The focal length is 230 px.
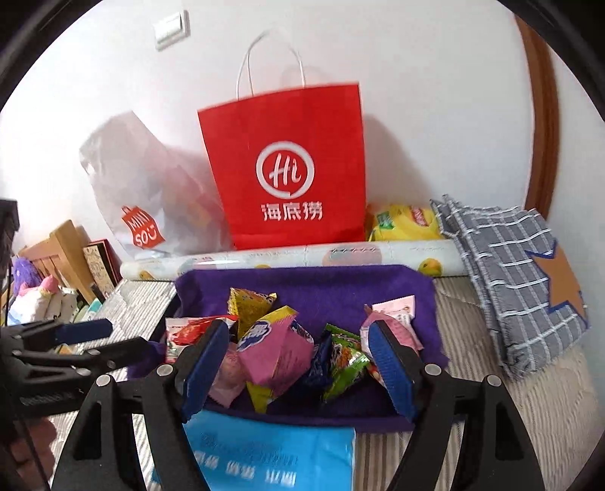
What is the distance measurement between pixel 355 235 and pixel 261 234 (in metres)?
0.153

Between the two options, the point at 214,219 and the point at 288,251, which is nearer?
the point at 288,251

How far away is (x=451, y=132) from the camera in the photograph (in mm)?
325

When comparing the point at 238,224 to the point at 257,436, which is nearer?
the point at 257,436

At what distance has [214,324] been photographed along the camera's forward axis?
10.5 centimetres

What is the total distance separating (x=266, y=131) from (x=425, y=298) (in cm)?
29.7

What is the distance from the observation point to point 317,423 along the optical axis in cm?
14.9

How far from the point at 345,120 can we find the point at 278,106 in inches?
3.44

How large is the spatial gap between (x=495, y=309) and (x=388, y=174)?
31.0 centimetres

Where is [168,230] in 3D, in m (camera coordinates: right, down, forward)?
(-0.222, -0.055, 0.353)

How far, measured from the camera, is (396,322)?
18.1cm

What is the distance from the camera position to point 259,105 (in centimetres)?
25.2

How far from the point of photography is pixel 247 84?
0.327m

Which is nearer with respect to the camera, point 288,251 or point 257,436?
point 257,436

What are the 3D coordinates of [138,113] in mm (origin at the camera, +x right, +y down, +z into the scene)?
(-371, -347, 361)

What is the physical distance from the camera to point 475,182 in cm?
36.9

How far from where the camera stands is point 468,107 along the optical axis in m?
0.283
